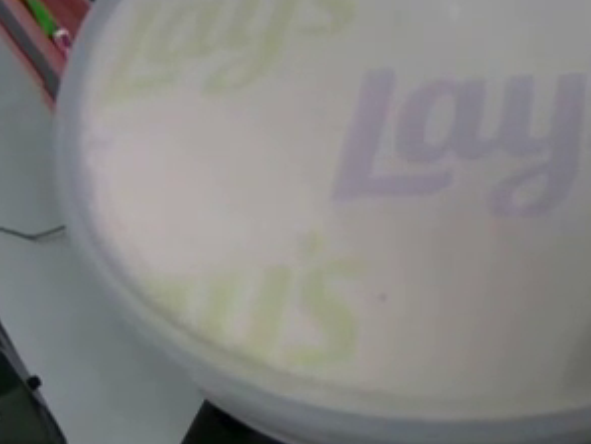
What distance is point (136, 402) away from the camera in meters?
1.274

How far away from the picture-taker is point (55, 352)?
1.369m

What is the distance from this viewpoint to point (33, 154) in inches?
62.47

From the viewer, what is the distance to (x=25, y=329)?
4.629 ft

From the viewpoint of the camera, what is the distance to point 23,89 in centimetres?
169.6

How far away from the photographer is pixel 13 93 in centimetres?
169.5
